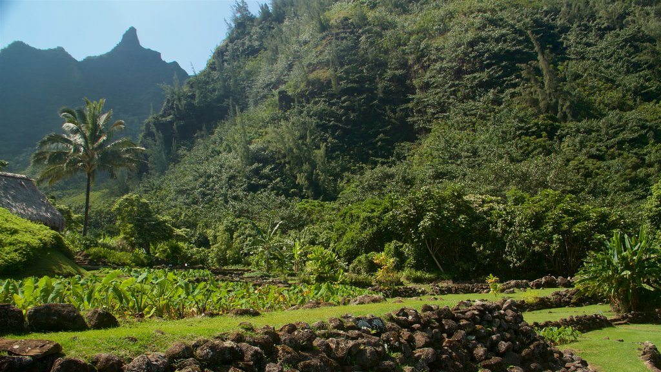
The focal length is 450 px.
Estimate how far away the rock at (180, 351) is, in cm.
452.7
